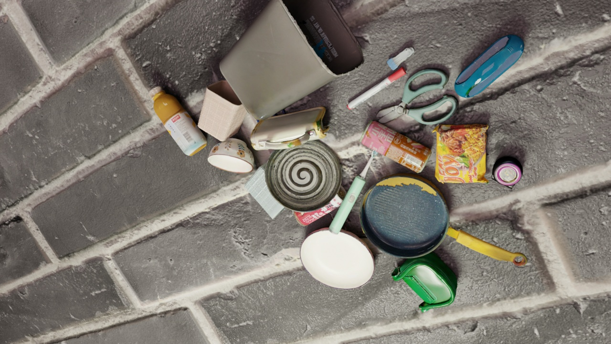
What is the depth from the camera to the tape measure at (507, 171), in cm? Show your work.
Edge pixels: (509, 156), (509, 187)
Physical size across the line of sight ≈ 6.3 cm
Apparent size = 187 − 156 = 31 px
Focal length ≈ 440 px
Depth = focal length × physical size ÷ apparent size = 440 × 6.3 ÷ 31 = 89.4 cm
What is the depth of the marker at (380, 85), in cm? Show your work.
Edge pixels: (347, 108), (404, 69)
Physical size across the line of sight ≈ 14.8 cm
Apparent size = √((404 − 347)² + (108 − 69)²) = 69 px
Depth = focal length × physical size ÷ apparent size = 440 × 14.8 ÷ 69 = 94.4 cm
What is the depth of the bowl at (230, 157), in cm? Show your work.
Edge pixels: (207, 159), (254, 159)
Physical size across the line of sight ≈ 11.7 cm
Apparent size = 254 − 207 = 47 px
Depth = focal length × physical size ÷ apparent size = 440 × 11.7 ÷ 47 = 109.5 cm
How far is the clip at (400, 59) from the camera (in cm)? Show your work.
Edge pixels: (389, 67), (412, 47)
Physical size across the line of sight ≈ 6.3 cm
Apparent size = √((412 − 389)² + (67 − 47)²) = 30 px
Depth = focal length × physical size ÷ apparent size = 440 × 6.3 ÷ 30 = 92.4 cm
